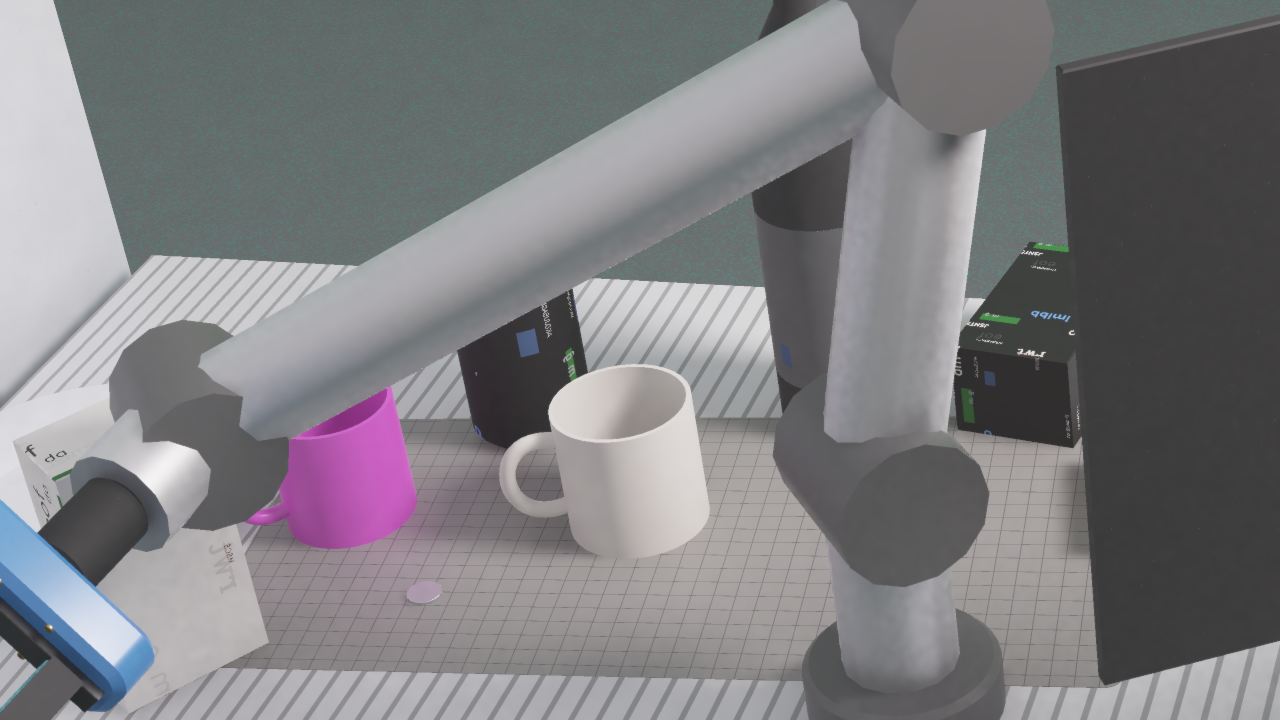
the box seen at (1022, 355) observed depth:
5 feet
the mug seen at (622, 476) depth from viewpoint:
5 feet
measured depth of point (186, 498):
4 feet
